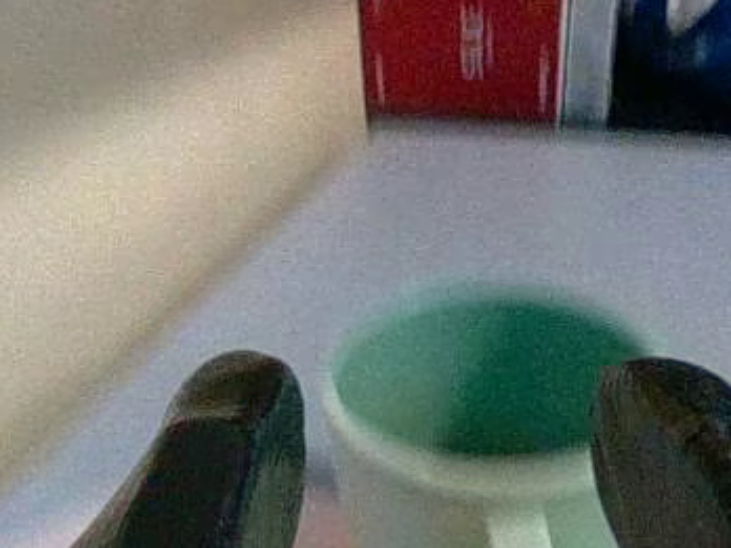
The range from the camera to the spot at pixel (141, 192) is 41 cm.
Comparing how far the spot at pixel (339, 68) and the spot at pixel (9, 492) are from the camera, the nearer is the spot at pixel (9, 492).
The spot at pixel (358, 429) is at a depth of 18 cm.
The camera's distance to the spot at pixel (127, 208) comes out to 40 cm.
